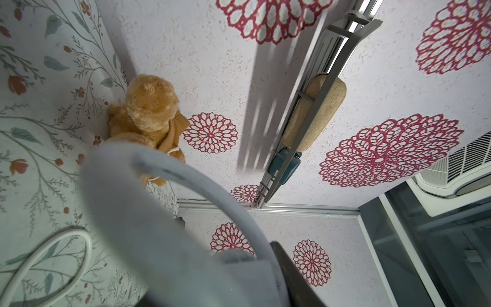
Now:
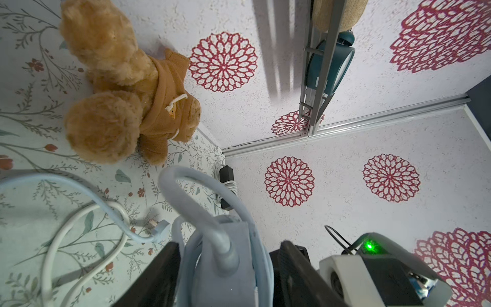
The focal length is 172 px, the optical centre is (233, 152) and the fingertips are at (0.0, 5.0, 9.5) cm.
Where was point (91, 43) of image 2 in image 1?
[151, 107]
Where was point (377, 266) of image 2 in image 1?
out of view
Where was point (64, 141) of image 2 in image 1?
[71, 159]
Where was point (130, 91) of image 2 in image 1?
[144, 135]
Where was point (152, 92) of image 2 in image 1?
[158, 140]
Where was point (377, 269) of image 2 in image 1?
out of view
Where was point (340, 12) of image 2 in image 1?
[298, 143]
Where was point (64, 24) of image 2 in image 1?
[138, 90]
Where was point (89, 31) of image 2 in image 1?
[155, 101]
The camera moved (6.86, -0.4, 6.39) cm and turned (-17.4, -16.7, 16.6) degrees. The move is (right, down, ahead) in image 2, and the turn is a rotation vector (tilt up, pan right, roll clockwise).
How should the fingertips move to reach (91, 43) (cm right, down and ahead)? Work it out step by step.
Match in image 1: (151, 107)
Lens distortion: small
With the camera's turn undone = (151, 107) rotated by (17.4, 16.7, -16.6) degrees = (184, 73)
Parallax in x = 184 - 91 = 93 px
Pixels from centre = 184 - 233 = -49 px
Depth = (focal length * move right - pixels from centre * move ahead) / parallax = (172 * 6.86 - (-49) * 6.39) / 93 = (1179.92 - (-313.11)) / 93 = 1493.03 / 93 = 16.1 cm
Right of the camera ≈ -13.3 cm
Down from the camera ≈ -9.6 cm
From the fingertips = (right, down, depth) - fingertips = (-13.3, -9.6, 16.1) - (0.0, 5.0, 9.5) = (-13.3, -14.6, 6.6) cm
Between the fingers? no
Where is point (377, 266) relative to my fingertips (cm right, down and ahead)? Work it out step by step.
Match in image 1: out of view, so can't triangulate
Estimated depth ≈ 11.3 cm
Right of the camera ≈ 9.5 cm
Down from the camera ≈ 7.1 cm
From the fingertips = (right, down, depth) - fingertips = (9.5, 7.1, 11.3) - (0.0, 5.0, 9.5) = (9.5, 2.1, 1.8) cm
Between the fingers? no
